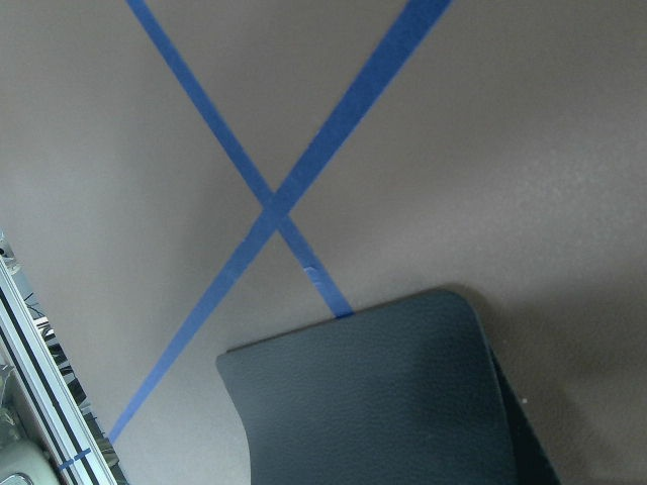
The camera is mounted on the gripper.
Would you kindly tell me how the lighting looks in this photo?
The lighting is rather dim, with the right side darker than the left.
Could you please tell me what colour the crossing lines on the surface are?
The crossing lines are blue.
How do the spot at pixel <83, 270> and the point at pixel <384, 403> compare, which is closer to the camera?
The point at pixel <384, 403>.
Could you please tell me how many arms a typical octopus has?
Eight arms.
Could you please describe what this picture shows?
The picture shows a plain greyish surface with two crossing blue lines, a dark, smooth object with a rounded corner at the bottom, and some metallic equipment at the lower left edge.
